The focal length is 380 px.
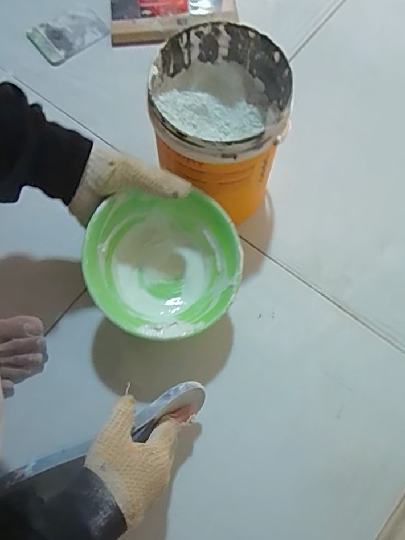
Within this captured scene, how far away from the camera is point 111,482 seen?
0.287m

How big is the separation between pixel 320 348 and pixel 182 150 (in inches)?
11.51

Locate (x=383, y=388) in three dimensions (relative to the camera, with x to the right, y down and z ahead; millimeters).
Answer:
(236, 157, 475)

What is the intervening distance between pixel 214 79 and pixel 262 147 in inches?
5.70

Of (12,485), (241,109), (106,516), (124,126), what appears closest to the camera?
(106,516)

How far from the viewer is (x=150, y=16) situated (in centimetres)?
72.4

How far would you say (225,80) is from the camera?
53.0 cm

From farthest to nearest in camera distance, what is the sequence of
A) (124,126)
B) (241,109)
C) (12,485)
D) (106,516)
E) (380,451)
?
(124,126) > (241,109) > (380,451) > (12,485) > (106,516)

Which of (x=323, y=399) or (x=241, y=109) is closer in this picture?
(x=323, y=399)

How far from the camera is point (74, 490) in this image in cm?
27.9

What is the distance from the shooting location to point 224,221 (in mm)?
450

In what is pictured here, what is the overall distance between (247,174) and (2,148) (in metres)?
0.253

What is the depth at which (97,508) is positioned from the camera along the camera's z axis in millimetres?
270

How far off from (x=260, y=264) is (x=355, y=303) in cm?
13.9

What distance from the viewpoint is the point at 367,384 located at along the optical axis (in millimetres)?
478

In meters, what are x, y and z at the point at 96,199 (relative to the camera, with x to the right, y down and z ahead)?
(-0.111, -0.067, 0.429)

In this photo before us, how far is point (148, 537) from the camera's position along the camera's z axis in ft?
1.248

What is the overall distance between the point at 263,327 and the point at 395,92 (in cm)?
48.7

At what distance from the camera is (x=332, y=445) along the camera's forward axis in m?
0.460

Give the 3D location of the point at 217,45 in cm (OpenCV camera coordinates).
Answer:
(1.7, -24.3, 51.0)

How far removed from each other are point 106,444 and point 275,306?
0.969ft

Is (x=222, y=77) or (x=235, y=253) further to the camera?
(x=222, y=77)

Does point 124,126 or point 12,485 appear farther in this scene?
point 124,126
